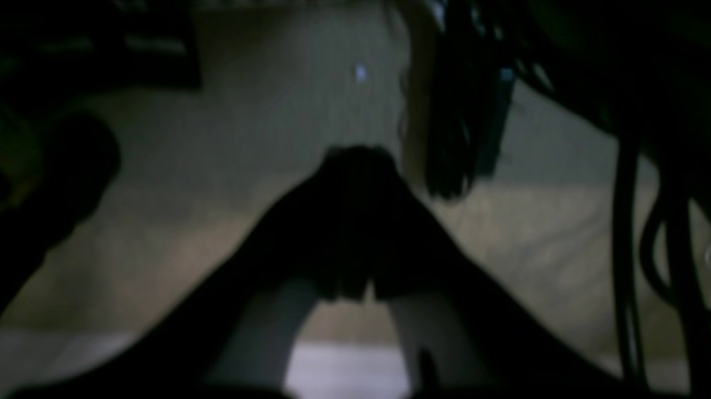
Question: Who's farther from the camera here, the surface at 262,146 or the surface at 97,273? Answer in JSON.
Answer: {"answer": "surface at 97,273"}

Question: Please tell me whether the surface at 102,327 or the surface at 162,204 is farther from the camera. Answer in JSON.
Answer: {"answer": "surface at 102,327"}

Question: Estimate the distance between the camera and the surface at 601,206. Measure in centimetres. Roughly is fine. Answer in JSON.
Answer: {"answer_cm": 74}

Question: Estimate depth: the surface at 423,173. Measure in centimetres. Roughly is fine. Answer in JSON.
Answer: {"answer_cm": 69}

Question: Find the depth of the surface at 180,227. Measure in centimetres. Roughly is fine. Answer in JSON.
Answer: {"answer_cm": 78}

